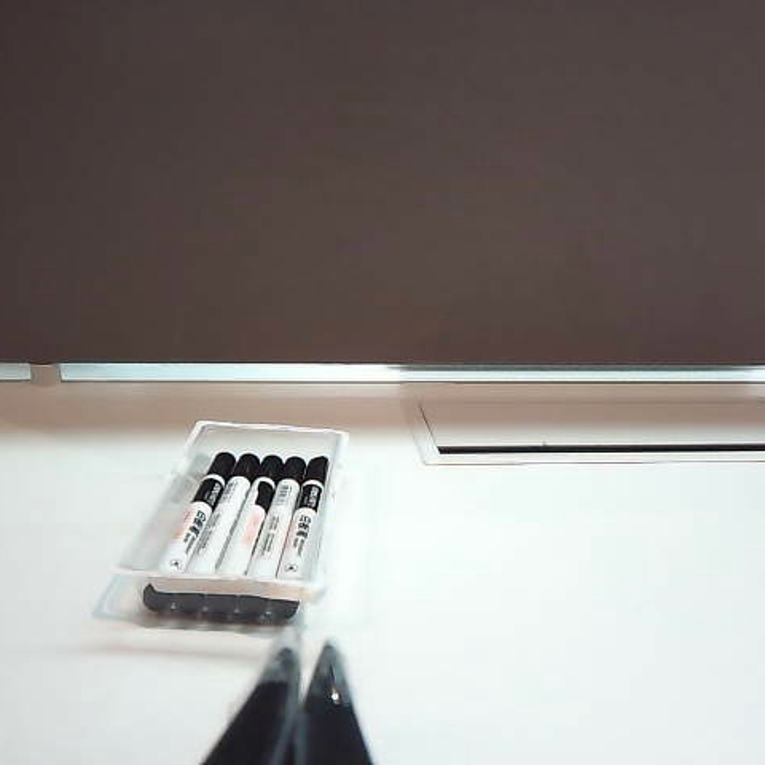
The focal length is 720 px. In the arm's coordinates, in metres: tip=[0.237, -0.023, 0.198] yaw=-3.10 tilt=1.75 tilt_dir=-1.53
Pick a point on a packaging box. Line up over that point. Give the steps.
Packaging box: pixel (332, 451)
Spot straight below the gripper: below the image
Offset right in the image ≈ -0.016 m
Offset up in the image ≈ 0.376 m
Image right, in the arm's axes = (cos(yaw), sin(yaw)) = (cos(-3.10), sin(-3.10)) = (-0.999, -0.042)
Image up, in the arm's axes = (-sin(yaw), cos(yaw)) = (0.042, -0.999)
Move = offset right × image right + offset up × image up = -0.016 × (-0.999, -0.042) + 0.376 × (0.042, -0.999) = (0.032, -0.375) m
Goal = tip + move = (0.237, -0.023) + (0.032, -0.375) = (0.269, -0.398) m
Length of the move = √(0.032² + (-0.375)²) = 0.376 m
Lined up before the move (within 0.02 m)? 0.376 ≥ 0.02, so no
